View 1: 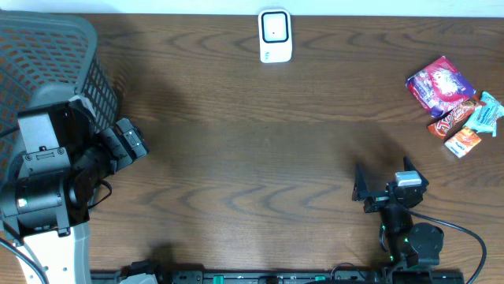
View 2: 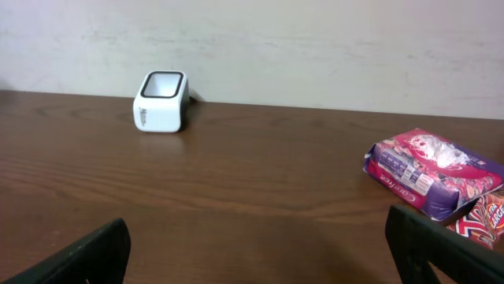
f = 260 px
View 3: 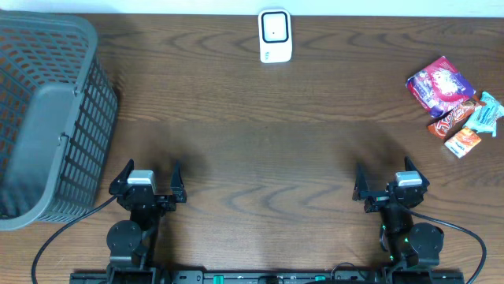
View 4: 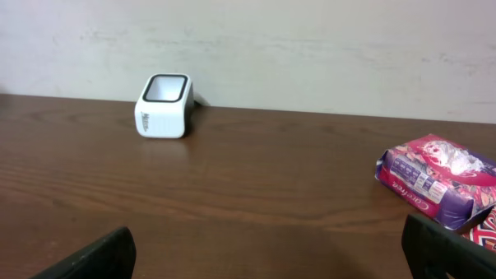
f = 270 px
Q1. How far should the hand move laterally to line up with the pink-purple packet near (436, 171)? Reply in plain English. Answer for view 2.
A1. 23 cm to the right, approximately.

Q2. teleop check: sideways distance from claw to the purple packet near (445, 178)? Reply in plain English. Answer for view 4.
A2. It comes to 22 cm to the right.

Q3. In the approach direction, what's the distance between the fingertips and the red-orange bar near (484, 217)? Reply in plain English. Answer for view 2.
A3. 15 cm in the pointing direction.

